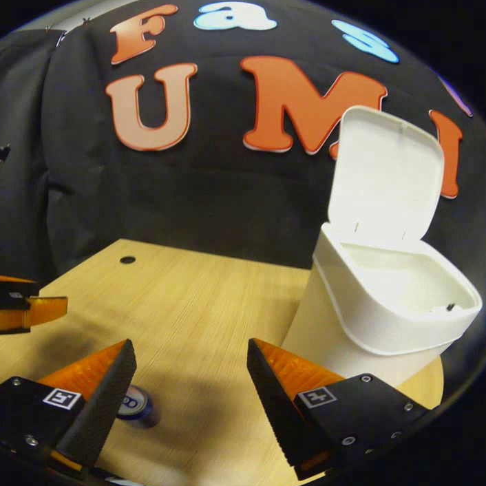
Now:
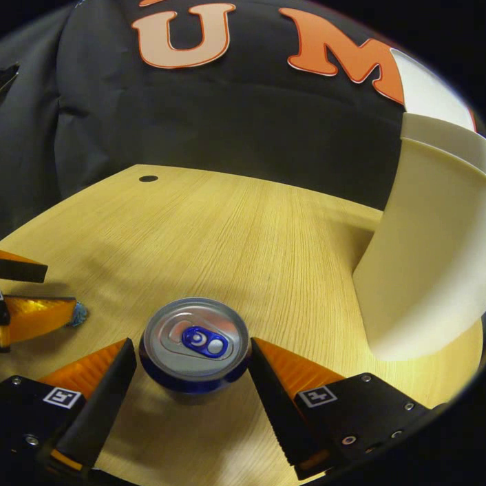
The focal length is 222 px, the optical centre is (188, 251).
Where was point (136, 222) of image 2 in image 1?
[113, 306]
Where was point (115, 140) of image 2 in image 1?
[100, 219]
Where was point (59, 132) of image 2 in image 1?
[50, 209]
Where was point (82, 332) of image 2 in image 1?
hidden
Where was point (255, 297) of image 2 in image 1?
[191, 370]
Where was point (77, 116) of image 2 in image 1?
[65, 193]
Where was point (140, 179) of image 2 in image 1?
[121, 260]
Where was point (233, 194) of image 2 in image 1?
[196, 277]
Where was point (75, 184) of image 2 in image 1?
[67, 259]
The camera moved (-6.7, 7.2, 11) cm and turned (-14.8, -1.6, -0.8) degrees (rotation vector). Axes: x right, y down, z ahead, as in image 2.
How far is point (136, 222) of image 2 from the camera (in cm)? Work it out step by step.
Same point in image 1: (113, 306)
Lens distortion: too large to triangulate
Depth by eye ≈ 38.5 cm
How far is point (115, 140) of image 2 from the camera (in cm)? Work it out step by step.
Same point in image 1: (100, 219)
Lens distortion: too large to triangulate
Depth by eye ≈ 60.0 cm
